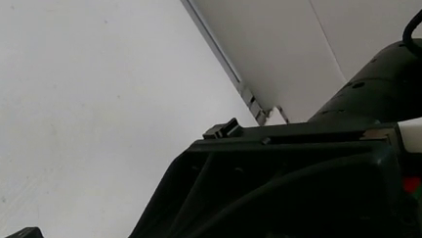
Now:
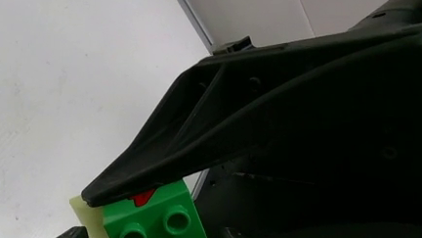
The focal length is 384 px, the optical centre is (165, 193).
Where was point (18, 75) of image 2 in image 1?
[54, 117]
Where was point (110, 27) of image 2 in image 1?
[142, 70]
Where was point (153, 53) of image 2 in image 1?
[182, 92]
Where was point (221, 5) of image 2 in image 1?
[248, 45]
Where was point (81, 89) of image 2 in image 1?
[112, 128]
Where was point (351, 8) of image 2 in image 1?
[377, 48]
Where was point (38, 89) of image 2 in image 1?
[73, 129]
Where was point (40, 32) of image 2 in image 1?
[76, 77]
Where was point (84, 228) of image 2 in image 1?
moved
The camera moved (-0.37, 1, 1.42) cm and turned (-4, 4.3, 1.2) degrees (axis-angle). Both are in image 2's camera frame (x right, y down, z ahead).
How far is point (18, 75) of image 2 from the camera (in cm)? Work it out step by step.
Same point in image 1: (54, 117)
Lens distortion: small
Corrected for the turn = (54, 117) rotated by (4, -4.3, -1.2) degrees = (18, 89)
Parallax in y = 89 - 75 = 14 px
Pixels from centre = 89 - 193 = -104 px
Depth = (focal length * move down - pixels from centre * move ahead) / parallax = (384 * 1 - (-104) * 1.42) / 14 = (384 - (-147.68)) / 14 = 531.68 / 14 = 38.0 cm
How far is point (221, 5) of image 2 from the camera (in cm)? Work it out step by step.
Same point in image 1: (248, 45)
Lens distortion: small
Corrected for the turn = (248, 45) rotated by (4, -4.3, -1.2) degrees = (217, 14)
Parallax in y = 14 - 5 = 9 px, too small to triangulate
Depth by eye: about 66.9 cm
